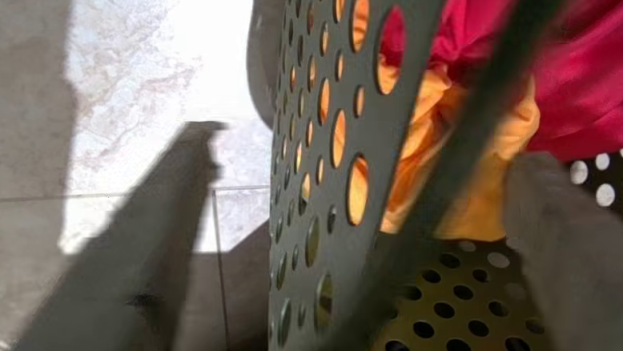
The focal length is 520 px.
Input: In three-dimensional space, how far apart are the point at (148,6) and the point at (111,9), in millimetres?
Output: 27
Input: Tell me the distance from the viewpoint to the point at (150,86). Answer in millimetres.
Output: 429
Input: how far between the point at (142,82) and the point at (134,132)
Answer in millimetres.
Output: 46
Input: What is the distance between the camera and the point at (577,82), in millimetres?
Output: 261
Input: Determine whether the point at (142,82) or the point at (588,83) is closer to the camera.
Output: point at (588,83)
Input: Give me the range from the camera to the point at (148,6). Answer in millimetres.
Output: 401
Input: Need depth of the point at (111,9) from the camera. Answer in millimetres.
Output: 397
